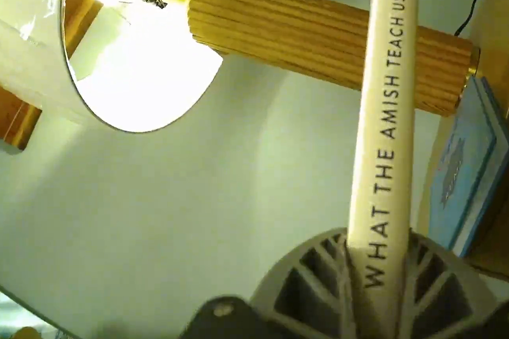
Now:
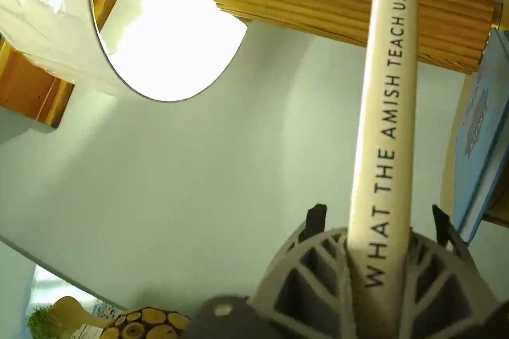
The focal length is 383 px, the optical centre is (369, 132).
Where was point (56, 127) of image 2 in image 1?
[22, 149]
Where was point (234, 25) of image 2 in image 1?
[210, 57]
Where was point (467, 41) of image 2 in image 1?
[444, 84]
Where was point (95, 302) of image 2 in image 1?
[56, 334]
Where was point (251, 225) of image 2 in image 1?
[219, 261]
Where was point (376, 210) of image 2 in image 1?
moved
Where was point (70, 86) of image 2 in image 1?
[37, 111]
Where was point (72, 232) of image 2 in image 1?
[35, 260]
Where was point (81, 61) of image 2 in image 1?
[48, 87]
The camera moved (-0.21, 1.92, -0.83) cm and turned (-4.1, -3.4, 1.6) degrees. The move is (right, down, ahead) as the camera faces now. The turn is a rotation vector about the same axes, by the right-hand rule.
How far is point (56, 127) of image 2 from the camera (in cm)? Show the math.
Same point in image 1: (22, 149)
Lens distortion: too large to triangulate
Depth by eye ≈ 91.9 cm
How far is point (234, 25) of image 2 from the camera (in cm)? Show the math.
Same point in image 1: (210, 57)
Lens distortion: small
With the camera's turn undone = (210, 57) rotated by (4.1, 3.4, -1.6) degrees = (231, 34)
Disparity in y = 34 − 25 = 9 px, too small to triangulate
Depth by eye ≈ 81.2 cm
